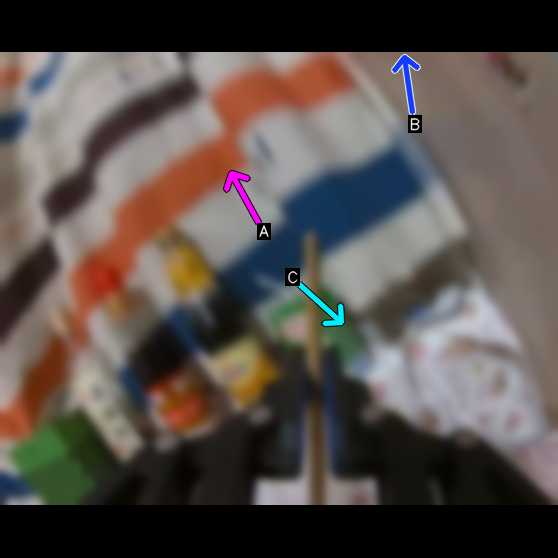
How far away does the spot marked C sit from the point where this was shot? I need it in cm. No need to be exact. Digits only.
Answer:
31
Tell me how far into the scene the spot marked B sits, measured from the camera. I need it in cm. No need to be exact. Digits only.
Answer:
20
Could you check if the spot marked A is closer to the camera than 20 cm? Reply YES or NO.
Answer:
NO
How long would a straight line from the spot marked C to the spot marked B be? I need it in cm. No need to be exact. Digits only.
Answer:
27
